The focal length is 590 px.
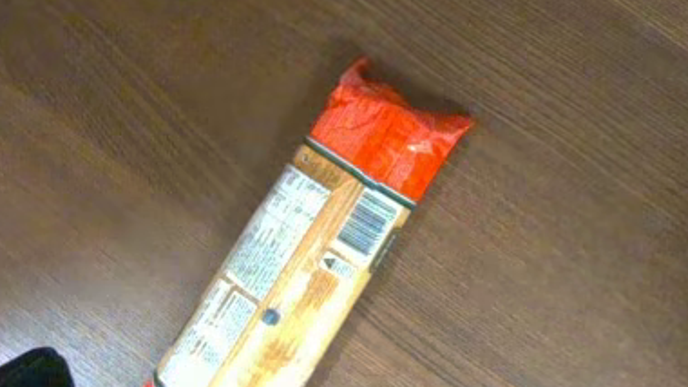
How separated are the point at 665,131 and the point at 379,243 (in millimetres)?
200

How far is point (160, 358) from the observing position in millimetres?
395

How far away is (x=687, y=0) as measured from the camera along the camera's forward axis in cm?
36.2

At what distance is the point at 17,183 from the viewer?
444 millimetres

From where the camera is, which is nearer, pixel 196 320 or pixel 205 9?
pixel 196 320

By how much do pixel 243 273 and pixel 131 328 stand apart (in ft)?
0.338

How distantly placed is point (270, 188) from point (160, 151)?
0.275 feet

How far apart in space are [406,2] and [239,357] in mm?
256

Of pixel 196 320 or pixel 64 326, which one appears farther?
pixel 64 326

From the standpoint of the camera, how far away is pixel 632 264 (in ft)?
1.184

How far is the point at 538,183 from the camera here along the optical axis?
14.77 inches

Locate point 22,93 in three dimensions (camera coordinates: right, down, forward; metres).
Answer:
(-0.229, -0.073, 0.448)

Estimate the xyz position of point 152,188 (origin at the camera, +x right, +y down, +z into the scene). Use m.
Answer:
(-0.130, -0.004, 0.425)

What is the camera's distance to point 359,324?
39.2 cm

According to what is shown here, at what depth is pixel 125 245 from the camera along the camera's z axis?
0.426 m

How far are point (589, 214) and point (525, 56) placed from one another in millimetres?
113

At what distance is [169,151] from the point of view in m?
0.424

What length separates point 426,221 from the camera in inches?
15.26

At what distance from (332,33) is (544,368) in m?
0.264

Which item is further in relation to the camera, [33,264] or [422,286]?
[33,264]

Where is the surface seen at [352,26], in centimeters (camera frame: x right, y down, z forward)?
(0.6, -11.6, 40.5)
